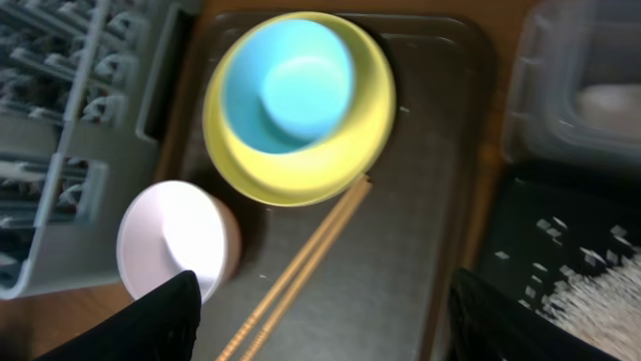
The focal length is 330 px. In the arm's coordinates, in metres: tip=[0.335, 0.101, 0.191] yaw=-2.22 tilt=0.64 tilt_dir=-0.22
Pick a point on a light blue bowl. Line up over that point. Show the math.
Light blue bowl: pixel (287, 83)
Spot straight below the gripper: (385, 252)
Error right in the image: about -0.091 m
Error up in the image: about 0.161 m
Image right, in the arm's axes = (cos(yaw), sin(yaw)) = (cos(-2.22), sin(-2.22)) = (-0.605, -0.797)
Image up, in the arm's axes = (-sin(yaw), cos(yaw)) = (0.797, -0.605)
Move = error right * image right + error up * image up = -0.091 * (-0.605, -0.797) + 0.161 * (0.797, -0.605) = (0.183, -0.025) m
Target = tip + move = (0.335, 0.101) + (0.183, -0.025) = (0.518, 0.076) m
Distance to move = sqrt(0.183^2 + (-0.025)^2) = 0.185 m
Lined up before moving (within 0.02 m)? 0.185 >= 0.02, so no
